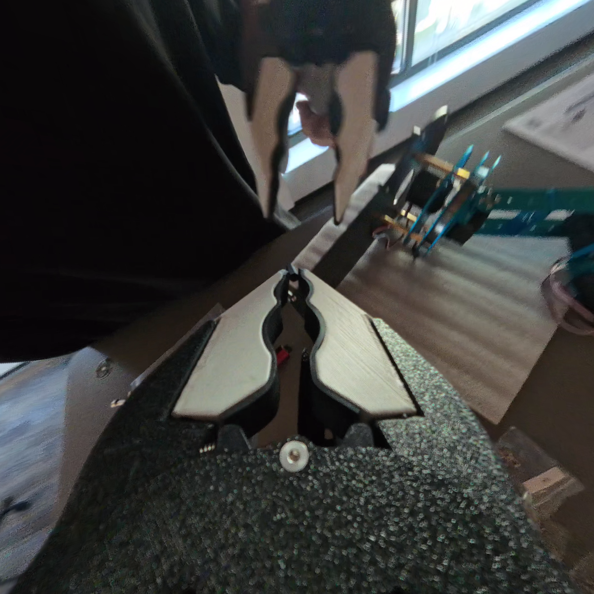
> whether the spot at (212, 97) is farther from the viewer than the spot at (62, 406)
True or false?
False
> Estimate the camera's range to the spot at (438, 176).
I'd estimate 26 centimeters.
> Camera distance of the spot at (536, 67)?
194 centimeters.
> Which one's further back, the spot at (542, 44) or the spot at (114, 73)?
The farther one is the spot at (542, 44).
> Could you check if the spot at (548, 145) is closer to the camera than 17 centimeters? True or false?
False
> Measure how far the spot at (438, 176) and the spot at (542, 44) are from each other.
I'd say 280 centimeters.
